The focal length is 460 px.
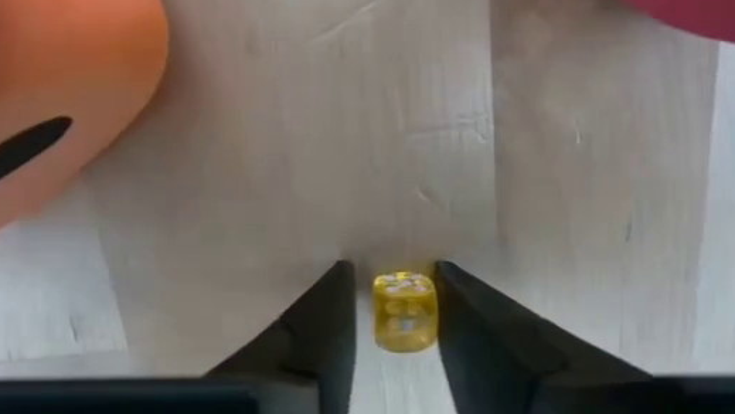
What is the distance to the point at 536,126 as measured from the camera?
94 millimetres

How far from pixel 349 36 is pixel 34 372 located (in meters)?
0.107

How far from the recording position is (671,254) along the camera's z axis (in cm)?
10.3

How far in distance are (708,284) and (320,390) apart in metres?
0.096

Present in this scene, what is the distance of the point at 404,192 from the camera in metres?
0.098

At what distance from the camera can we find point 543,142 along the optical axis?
0.312ft

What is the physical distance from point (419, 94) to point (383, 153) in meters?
0.014

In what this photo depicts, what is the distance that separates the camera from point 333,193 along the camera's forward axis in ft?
0.319

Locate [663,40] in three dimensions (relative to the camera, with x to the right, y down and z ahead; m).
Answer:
(0.058, -0.032, 0.090)

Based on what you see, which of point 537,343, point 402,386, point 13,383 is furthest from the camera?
point 402,386

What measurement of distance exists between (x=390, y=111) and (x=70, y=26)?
55 mm

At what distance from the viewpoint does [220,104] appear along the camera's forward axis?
0.300ft

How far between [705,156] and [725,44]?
2.2cm

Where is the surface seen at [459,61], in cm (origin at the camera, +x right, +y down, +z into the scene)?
(1.8, -2.8, 9.0)

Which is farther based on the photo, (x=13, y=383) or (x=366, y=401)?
(x=366, y=401)

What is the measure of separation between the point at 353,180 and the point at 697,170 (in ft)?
0.238

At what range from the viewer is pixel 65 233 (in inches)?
3.88

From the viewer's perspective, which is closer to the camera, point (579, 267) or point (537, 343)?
point (537, 343)

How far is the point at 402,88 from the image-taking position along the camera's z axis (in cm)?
9.1

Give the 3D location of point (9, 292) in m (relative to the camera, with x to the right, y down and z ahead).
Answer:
(-0.082, 0.020, 0.102)

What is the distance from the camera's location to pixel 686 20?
0.250ft

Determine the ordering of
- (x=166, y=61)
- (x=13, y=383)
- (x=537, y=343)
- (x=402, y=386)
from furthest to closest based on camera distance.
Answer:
(x=402, y=386) → (x=166, y=61) → (x=537, y=343) → (x=13, y=383)

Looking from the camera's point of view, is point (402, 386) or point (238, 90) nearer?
point (238, 90)
